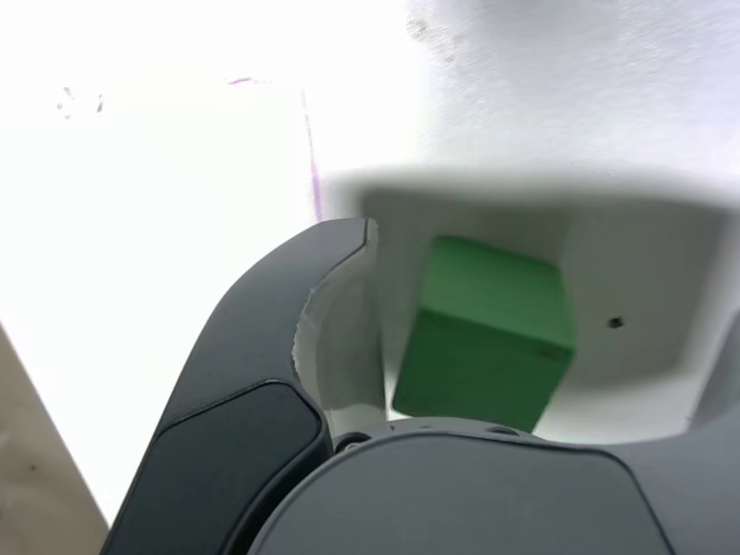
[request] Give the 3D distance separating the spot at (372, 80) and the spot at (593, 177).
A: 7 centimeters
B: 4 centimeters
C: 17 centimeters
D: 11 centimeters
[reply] A: 7 centimeters
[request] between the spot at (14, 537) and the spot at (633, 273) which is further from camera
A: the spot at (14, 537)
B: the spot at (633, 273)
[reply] A: the spot at (14, 537)
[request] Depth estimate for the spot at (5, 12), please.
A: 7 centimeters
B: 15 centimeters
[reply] B: 15 centimeters
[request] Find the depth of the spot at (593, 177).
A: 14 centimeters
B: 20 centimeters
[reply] A: 14 centimeters
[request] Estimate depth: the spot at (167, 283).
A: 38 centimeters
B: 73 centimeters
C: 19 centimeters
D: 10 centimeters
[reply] C: 19 centimeters
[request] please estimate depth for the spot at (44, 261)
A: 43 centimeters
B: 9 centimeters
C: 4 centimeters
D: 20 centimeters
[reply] D: 20 centimeters
